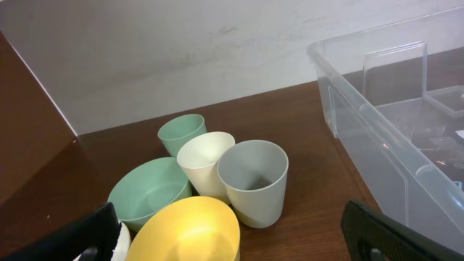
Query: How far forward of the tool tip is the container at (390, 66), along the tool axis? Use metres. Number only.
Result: 0.344
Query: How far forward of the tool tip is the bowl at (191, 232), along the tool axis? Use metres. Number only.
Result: 0.135
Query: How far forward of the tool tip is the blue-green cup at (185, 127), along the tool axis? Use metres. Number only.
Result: 0.300
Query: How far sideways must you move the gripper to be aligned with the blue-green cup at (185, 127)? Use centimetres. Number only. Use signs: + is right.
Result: -8.2
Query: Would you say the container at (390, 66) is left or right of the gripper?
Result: right
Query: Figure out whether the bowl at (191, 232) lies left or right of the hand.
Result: left
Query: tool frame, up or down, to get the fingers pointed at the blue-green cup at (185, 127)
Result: down
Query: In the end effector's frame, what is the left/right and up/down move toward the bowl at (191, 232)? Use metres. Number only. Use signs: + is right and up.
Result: (-0.051, -0.168)
